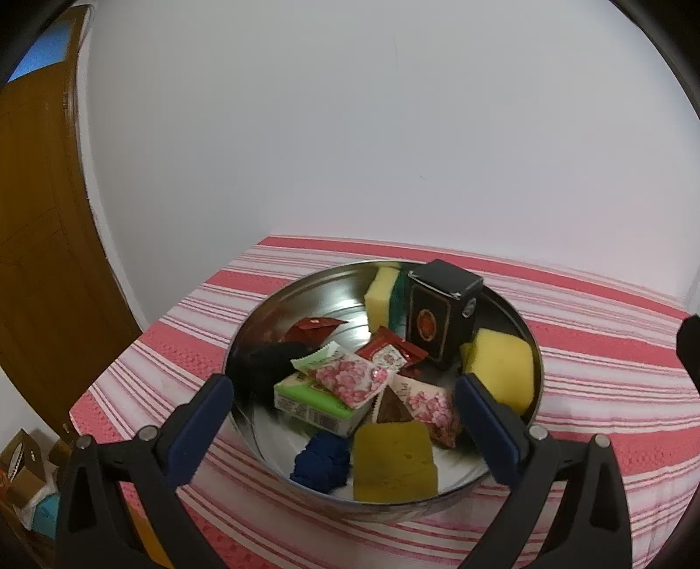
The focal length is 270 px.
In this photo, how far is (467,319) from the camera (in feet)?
0.776

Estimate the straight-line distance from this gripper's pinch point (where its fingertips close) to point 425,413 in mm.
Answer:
112

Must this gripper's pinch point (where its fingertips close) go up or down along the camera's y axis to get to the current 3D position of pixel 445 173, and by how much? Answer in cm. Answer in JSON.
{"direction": "up", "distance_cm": 26.9}

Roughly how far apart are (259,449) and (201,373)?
15.9 cm

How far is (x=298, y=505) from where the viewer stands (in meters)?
0.169

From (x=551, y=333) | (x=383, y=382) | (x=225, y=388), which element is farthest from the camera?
(x=551, y=333)

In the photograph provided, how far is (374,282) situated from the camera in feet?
1.004

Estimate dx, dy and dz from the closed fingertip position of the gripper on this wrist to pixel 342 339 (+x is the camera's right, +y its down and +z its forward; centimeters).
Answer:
(-0.2, 1.0, 17.7)

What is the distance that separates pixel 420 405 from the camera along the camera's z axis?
0.205 m

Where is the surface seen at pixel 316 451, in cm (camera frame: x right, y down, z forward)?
(-2.1, 11.2, 17.7)

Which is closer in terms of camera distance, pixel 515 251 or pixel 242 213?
pixel 515 251

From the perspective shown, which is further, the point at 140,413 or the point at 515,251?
the point at 515,251

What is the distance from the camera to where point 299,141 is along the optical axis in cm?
50.0

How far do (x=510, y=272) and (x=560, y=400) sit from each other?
285mm

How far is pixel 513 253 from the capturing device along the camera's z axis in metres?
0.454

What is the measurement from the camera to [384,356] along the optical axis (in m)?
0.256

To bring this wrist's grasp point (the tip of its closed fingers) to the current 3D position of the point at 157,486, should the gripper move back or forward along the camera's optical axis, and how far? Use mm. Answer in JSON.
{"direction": "back", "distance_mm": 89}

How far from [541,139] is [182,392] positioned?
2.188 feet

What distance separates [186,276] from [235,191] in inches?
19.52

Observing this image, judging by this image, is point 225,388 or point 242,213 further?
point 242,213

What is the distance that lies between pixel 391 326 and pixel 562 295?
349 mm

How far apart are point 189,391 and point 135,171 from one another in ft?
3.426

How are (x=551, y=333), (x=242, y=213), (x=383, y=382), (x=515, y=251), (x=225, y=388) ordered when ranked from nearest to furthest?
(x=225, y=388) < (x=383, y=382) < (x=551, y=333) < (x=515, y=251) < (x=242, y=213)

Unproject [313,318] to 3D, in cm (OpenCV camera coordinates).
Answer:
(-3.5, 2.1, 30.5)

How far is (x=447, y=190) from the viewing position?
44.8cm

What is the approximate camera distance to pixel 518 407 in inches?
6.40

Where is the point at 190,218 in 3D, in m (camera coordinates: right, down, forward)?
(-0.508, -0.273, 0.758)
